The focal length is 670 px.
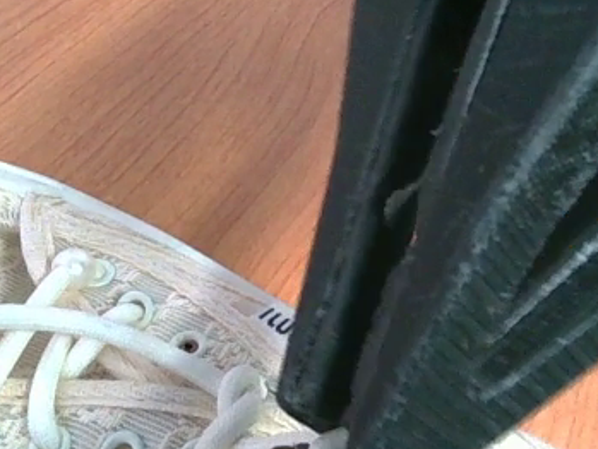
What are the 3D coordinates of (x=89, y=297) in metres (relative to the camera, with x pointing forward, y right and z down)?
(0.153, -0.048, 0.017)

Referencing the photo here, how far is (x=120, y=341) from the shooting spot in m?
0.143

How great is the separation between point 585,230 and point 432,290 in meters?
0.031

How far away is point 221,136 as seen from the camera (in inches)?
9.79

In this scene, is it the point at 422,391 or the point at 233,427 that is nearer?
the point at 422,391

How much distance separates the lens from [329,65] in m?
0.281

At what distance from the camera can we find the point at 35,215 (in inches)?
6.45

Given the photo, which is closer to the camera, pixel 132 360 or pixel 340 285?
pixel 340 285

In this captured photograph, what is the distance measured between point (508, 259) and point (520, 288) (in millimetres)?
15

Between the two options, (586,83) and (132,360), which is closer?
(586,83)

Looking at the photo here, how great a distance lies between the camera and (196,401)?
13.7 cm

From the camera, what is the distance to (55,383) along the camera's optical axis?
0.137 meters

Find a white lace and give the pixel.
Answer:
(326,448)

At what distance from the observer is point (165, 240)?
17.1 centimetres

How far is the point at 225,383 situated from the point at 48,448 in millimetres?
36

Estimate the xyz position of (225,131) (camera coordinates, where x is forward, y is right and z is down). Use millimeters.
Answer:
(250, -27, -34)

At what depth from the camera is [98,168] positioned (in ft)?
0.755
